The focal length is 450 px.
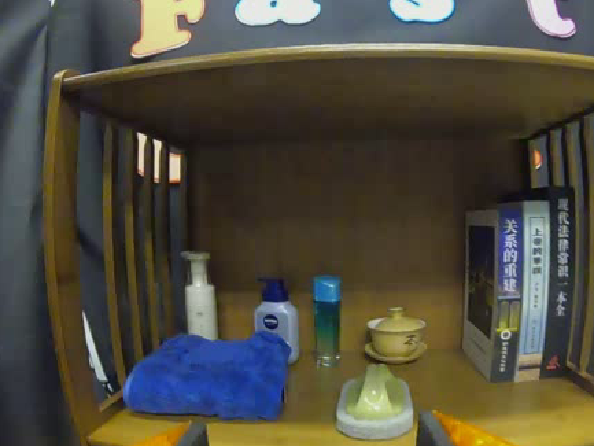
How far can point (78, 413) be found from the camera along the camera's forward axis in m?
0.362

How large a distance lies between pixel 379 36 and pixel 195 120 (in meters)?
0.876

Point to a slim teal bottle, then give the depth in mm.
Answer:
(327, 319), 634 mm

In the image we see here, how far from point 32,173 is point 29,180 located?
0.029m

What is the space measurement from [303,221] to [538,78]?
0.443m

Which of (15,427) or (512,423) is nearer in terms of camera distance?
(512,423)

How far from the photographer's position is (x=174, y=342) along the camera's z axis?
0.542m

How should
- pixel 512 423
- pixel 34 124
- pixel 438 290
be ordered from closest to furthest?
pixel 512 423
pixel 438 290
pixel 34 124

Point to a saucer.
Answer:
(380, 357)

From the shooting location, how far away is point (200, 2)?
1274 mm

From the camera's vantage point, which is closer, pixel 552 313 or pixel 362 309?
pixel 552 313

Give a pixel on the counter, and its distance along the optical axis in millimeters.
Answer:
(517, 413), 400 millimeters

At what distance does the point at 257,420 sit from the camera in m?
0.435

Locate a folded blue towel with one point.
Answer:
(209, 378)

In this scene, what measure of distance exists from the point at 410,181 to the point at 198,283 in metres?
0.380

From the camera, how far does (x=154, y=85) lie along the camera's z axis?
0.414 metres

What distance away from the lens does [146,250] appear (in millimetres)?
576

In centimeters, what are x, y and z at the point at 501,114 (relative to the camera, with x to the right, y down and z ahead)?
(26.4, -16.5, 52.8)

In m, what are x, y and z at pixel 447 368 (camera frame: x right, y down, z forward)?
(0.216, 0.237, 0.586)

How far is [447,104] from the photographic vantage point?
1.638ft

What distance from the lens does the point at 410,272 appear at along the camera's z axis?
0.702 metres

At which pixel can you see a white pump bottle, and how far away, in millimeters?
[199, 297], 645 millimeters
